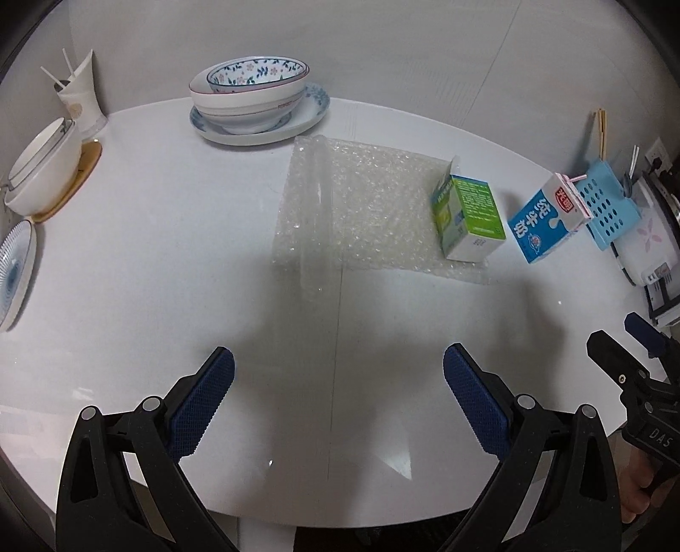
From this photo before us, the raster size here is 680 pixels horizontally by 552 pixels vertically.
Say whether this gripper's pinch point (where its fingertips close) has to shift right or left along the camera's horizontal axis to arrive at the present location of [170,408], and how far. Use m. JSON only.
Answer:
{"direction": "left", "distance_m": 0.053}

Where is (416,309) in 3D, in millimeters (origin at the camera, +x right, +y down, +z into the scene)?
(70, 27, 225)

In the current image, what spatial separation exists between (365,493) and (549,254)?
1.135ft

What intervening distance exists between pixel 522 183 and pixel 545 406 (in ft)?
1.180

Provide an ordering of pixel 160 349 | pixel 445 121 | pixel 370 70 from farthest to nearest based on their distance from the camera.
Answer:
pixel 445 121, pixel 370 70, pixel 160 349

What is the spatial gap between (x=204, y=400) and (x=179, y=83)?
1.719 feet

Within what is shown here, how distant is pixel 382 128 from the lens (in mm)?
341

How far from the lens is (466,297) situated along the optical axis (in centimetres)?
23.7

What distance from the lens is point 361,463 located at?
164mm

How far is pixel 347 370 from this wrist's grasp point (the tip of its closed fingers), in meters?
0.074

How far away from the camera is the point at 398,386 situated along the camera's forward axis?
0.637 ft

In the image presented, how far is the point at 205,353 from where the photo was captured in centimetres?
18.4

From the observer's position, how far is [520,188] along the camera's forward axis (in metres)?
0.343

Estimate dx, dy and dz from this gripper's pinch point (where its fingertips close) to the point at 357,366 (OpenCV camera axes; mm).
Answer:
(16, 34, 67)

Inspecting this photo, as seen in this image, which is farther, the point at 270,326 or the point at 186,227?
the point at 186,227

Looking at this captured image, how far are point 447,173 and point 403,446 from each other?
263mm

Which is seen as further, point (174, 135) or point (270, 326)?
point (174, 135)

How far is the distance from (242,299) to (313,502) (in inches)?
6.92

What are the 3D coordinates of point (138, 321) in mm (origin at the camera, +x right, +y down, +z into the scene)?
(-178, 38, 183)

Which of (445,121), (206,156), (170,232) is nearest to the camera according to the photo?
(170,232)

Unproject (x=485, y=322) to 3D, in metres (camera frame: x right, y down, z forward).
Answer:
(0.147, 0.043, 0.228)

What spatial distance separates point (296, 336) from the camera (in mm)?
201

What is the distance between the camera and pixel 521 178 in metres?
0.360

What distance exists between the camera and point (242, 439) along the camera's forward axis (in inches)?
6.33

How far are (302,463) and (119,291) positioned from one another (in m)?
0.228

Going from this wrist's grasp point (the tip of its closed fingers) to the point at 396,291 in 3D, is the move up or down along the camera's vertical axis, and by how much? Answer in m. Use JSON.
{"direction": "up", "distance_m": 0.024}

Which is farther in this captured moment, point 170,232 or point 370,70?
point 370,70
